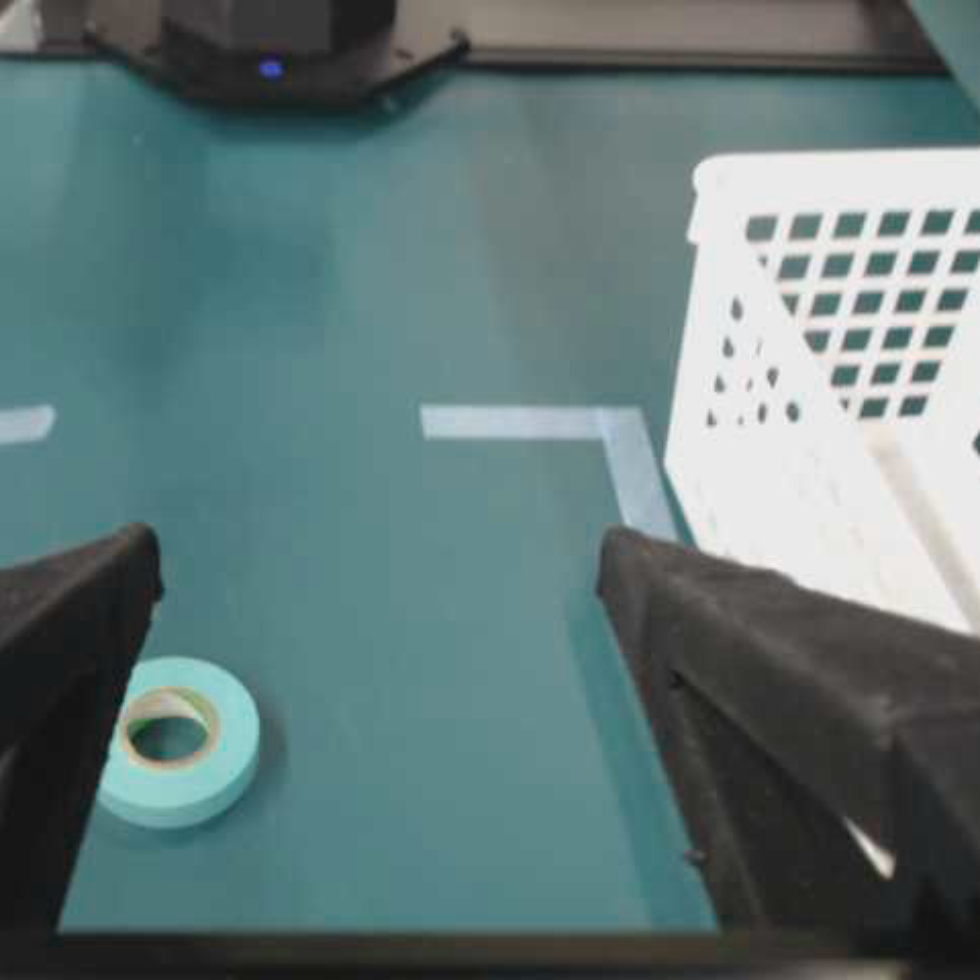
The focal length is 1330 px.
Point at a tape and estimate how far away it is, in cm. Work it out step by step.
Location: (156, 795)
Edges: (160, 828), (211, 664)
Apparent size = sqrt((211 - 160)^2 + (828 - 664)^2) = 172 px
True size: about 5.3 cm
Distance = focal length * true size / apparent size = 1330 * 5.3 / 172 = 41.0 cm
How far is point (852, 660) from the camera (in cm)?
10.1
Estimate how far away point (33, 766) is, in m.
0.127
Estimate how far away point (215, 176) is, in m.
0.633
